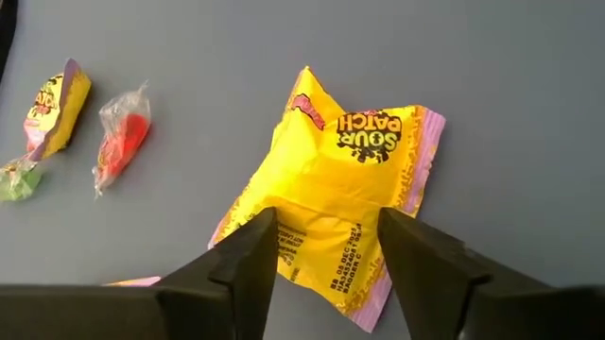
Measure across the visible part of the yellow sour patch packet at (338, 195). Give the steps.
Real span: about 6.9 cm
Endpoints: (293, 282), (385, 109)
Span in the image = sqrt((385 - 293)^2 + (282 - 109)^2) = 196 px
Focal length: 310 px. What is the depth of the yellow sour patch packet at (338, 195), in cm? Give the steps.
Distance = focal length * real span / span in the image = 310 * 6.9 / 196 = 10.9 cm
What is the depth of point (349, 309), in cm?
10.5
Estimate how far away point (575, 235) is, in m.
0.085
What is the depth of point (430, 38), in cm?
12.2
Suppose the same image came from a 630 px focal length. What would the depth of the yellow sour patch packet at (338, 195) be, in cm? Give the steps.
Distance = focal length * real span / span in the image = 630 * 6.9 / 196 = 22.2 cm
